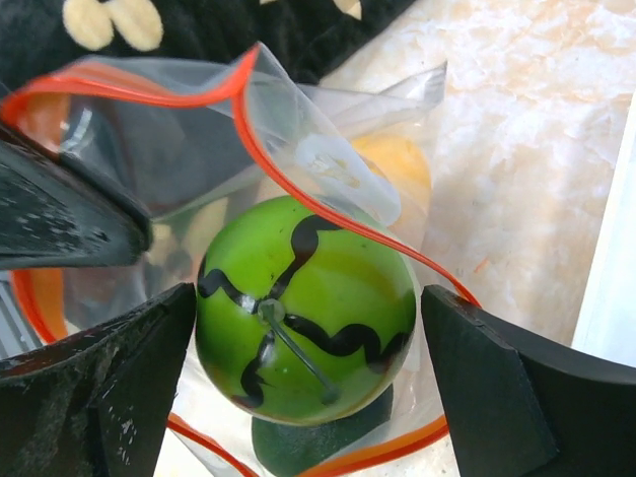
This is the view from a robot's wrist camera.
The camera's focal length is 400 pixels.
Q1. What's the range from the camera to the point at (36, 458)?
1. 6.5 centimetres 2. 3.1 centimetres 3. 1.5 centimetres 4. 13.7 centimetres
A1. 1. 6.5 centimetres

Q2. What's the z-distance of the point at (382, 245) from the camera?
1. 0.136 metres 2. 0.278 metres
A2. 1. 0.136 metres

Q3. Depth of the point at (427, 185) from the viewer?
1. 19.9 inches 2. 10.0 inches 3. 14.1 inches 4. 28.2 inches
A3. 3. 14.1 inches

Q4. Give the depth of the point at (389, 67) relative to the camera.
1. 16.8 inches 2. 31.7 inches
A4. 1. 16.8 inches

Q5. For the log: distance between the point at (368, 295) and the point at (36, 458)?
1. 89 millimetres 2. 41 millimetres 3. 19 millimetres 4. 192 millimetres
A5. 1. 89 millimetres

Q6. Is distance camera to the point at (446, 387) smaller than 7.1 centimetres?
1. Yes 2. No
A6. 2. No

